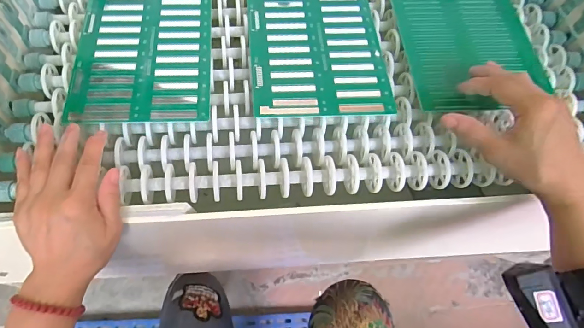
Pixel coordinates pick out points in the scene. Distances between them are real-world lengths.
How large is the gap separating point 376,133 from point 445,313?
109.1 cm

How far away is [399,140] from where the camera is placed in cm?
43.9

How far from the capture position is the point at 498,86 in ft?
1.23

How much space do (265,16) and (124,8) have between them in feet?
0.59

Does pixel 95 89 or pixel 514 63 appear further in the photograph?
pixel 514 63

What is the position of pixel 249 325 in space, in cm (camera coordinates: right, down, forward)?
(-14.0, 50.6, 115.4)

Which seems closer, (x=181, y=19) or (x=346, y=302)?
(x=181, y=19)

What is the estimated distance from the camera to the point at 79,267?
1.000 feet

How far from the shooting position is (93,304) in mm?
1180

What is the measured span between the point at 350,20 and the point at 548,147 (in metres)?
0.26

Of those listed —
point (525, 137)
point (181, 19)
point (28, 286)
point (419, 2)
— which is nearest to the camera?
point (28, 286)

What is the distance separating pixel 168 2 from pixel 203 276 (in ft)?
1.57

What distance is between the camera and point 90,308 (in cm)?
117.5

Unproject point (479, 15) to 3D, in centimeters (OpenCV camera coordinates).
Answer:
(23.6, -19.2, 51.1)

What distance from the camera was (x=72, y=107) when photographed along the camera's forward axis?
37.3 centimetres

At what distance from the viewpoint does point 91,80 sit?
1.281 ft

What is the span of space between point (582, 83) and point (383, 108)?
26.5 cm

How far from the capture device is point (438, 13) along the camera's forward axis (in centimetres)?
50.3

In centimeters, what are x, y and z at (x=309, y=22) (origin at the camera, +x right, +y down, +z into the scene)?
(1.8, -17.7, 46.9)

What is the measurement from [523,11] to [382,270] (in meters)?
0.95

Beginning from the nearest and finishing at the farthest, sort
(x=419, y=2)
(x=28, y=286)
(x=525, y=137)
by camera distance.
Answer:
(x=28, y=286), (x=525, y=137), (x=419, y=2)

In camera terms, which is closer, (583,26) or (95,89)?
(95,89)

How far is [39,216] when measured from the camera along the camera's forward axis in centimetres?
29.9
